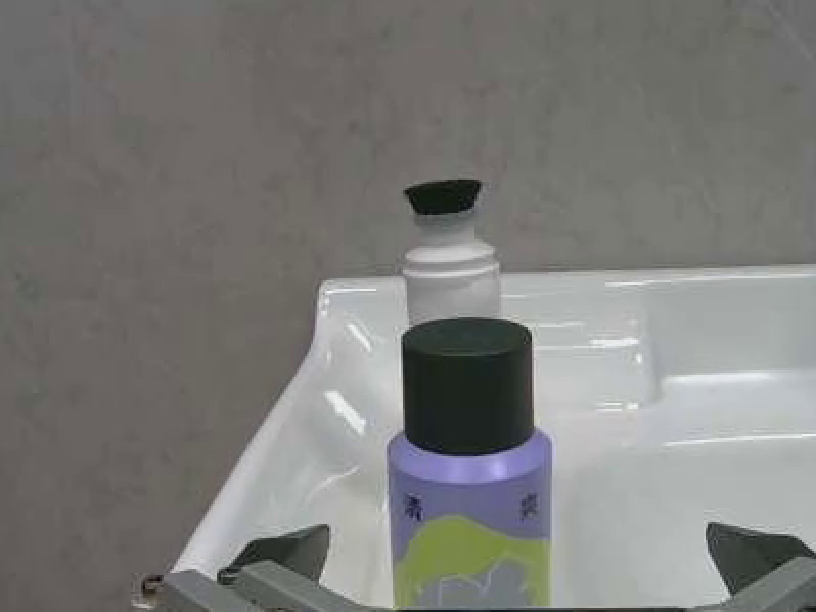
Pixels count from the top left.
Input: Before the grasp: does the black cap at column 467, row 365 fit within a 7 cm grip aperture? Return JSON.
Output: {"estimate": true}
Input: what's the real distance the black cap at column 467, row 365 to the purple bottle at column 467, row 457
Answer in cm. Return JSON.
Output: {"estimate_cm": 2.5}
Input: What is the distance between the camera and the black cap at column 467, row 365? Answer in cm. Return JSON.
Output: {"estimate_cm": 19.7}
